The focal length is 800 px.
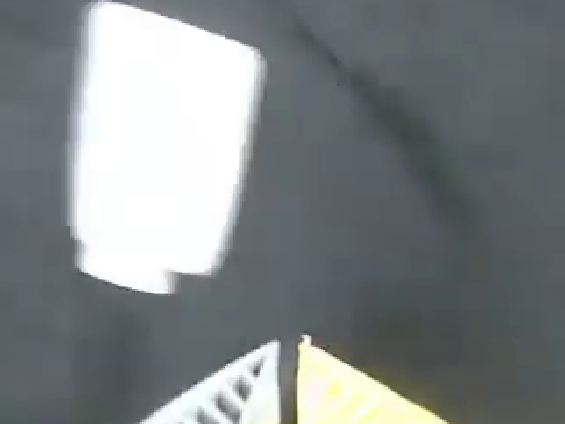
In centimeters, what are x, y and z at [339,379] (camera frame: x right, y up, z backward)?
(0.9, -2.7, -12.6)

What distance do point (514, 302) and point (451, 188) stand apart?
0.129ft

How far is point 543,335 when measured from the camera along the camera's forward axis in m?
0.224

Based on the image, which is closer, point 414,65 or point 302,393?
point 302,393

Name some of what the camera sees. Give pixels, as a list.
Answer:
- white block [165,139]

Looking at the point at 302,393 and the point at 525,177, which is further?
the point at 525,177

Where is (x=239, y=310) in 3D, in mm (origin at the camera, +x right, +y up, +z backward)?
(-11, -25, -200)

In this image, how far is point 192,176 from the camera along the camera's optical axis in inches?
6.85

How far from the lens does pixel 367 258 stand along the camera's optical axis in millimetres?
206

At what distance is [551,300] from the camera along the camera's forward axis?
8.76 inches

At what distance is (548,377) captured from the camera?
227 mm

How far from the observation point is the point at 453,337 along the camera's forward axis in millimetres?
217

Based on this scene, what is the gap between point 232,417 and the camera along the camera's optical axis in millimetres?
114

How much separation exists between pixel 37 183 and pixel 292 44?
0.067 m

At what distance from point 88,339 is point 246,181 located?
5.3 cm

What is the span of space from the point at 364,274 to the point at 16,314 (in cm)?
8.5

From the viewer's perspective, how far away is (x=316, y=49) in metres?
0.194

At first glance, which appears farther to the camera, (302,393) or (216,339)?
(216,339)
